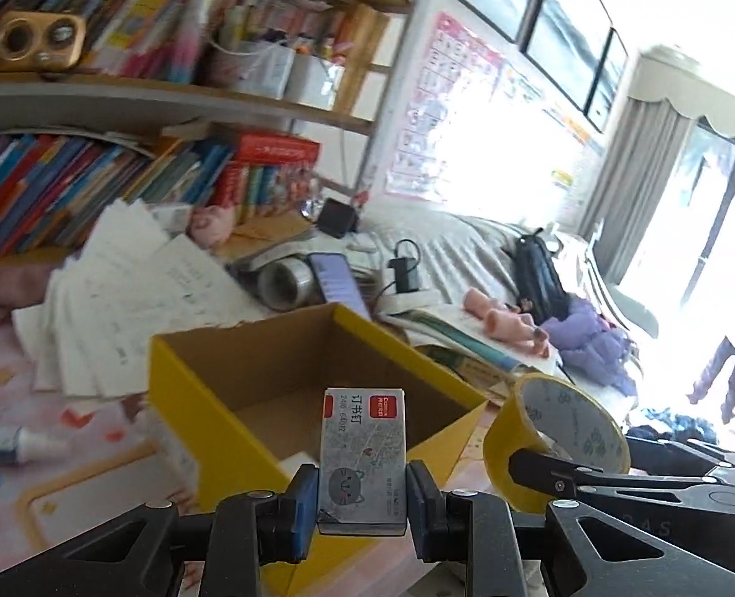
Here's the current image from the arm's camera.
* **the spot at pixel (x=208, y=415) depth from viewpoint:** 32.2 cm
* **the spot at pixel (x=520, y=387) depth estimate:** 24.6 cm
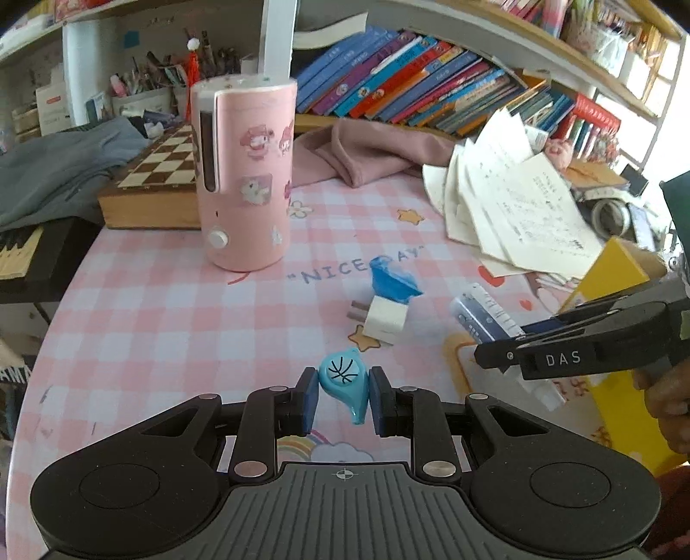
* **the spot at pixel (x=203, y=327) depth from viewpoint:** 23.9 cm
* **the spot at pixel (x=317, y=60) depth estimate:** 44.8 cm
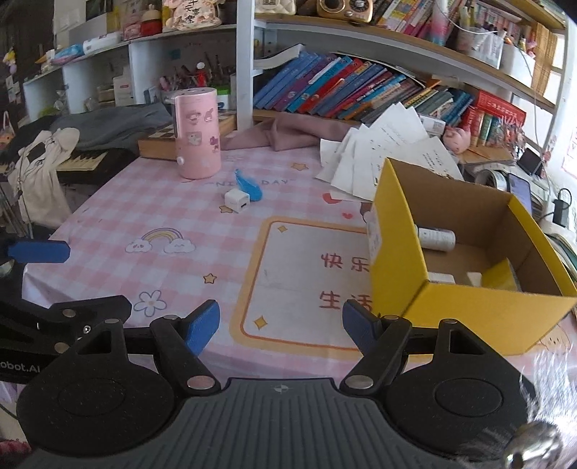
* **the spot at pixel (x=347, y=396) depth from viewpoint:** 5.3 cm
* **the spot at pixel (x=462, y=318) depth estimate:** 18.7 cm
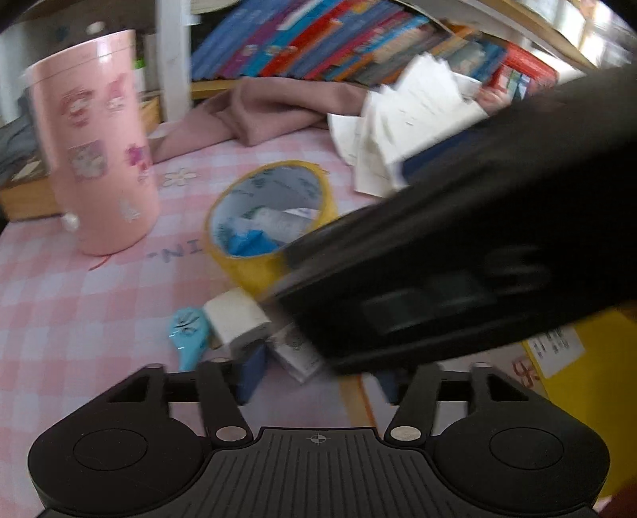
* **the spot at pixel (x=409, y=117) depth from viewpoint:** 38.7 cm
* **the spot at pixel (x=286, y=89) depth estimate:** 34.8 cm
